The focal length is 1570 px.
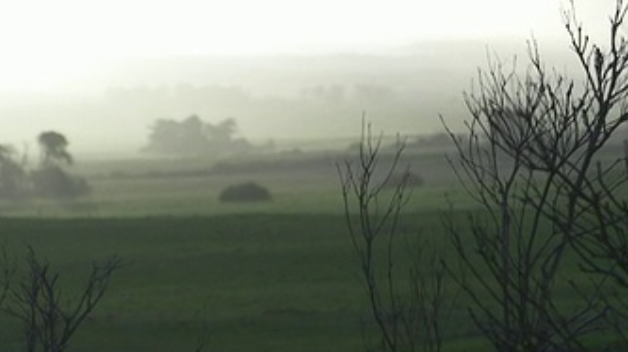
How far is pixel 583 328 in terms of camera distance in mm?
8862

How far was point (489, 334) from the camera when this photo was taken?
6.93 meters

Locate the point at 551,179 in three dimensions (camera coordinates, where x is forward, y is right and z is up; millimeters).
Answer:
(7800, 1191, -19)

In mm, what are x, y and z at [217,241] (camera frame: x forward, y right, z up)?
(71462, -4346, -2992)

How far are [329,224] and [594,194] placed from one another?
72541 millimetres

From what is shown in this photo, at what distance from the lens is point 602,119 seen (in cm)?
1002

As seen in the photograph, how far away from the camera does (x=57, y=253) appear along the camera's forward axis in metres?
69.6

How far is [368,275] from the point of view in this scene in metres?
9.11

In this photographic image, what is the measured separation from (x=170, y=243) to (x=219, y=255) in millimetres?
6525

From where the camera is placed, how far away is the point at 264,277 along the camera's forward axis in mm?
58354

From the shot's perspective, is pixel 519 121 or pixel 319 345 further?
pixel 319 345

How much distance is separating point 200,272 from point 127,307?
1171cm

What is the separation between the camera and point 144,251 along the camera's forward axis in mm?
69354

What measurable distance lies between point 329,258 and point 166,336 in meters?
21.1

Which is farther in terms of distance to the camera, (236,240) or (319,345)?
(236,240)

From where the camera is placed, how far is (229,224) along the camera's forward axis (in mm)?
78720

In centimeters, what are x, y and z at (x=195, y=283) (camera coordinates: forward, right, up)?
(5702, -428, -388)

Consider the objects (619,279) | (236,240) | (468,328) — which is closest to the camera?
(619,279)

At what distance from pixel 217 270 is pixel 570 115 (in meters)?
51.4

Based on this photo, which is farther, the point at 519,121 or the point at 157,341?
the point at 157,341

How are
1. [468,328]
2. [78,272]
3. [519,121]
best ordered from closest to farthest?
[519,121] → [468,328] → [78,272]

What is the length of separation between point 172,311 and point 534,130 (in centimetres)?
3871

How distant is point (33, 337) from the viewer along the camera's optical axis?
10772 mm
